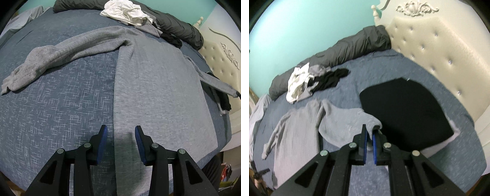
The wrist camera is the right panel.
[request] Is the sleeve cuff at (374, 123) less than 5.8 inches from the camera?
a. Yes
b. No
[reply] a.
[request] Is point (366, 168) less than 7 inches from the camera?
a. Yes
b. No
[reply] b.
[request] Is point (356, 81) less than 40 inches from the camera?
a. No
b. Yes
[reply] b.
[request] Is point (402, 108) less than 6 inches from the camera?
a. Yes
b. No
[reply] b.
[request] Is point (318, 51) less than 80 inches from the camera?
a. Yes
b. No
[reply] a.
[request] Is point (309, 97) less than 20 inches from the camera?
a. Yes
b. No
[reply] b.
